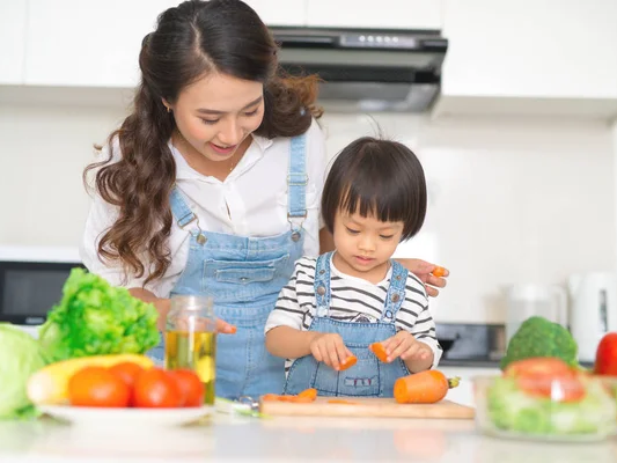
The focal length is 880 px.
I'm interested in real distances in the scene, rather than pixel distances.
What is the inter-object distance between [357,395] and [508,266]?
1602mm

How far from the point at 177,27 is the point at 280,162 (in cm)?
37

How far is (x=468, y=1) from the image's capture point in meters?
2.68

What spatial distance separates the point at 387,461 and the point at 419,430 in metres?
0.25

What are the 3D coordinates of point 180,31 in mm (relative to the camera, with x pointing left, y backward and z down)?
(223, -1525, -347)

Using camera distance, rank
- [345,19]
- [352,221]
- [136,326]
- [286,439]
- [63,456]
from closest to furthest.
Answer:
[63,456], [286,439], [136,326], [352,221], [345,19]

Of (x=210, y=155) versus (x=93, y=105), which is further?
(x=93, y=105)

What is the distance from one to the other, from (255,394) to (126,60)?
137 cm

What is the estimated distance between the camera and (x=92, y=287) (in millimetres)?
1032

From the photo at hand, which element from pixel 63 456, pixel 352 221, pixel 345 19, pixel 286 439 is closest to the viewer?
pixel 63 456

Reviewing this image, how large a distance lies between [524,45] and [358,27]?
1.69 feet

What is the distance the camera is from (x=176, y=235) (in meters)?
1.70

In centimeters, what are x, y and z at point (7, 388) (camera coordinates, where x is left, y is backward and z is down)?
(34, -99, 18)

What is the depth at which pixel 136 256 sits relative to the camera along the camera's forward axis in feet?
5.39

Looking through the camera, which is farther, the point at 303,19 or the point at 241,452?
the point at 303,19

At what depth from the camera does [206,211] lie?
173 centimetres

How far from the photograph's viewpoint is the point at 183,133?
160 centimetres

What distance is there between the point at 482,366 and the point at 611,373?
5.28 ft

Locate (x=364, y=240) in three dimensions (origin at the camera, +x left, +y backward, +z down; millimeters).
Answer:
(-95, -1495, 15)

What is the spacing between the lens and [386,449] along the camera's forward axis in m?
0.84

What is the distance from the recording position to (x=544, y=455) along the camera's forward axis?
2.69ft

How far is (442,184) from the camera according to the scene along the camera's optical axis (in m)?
3.00
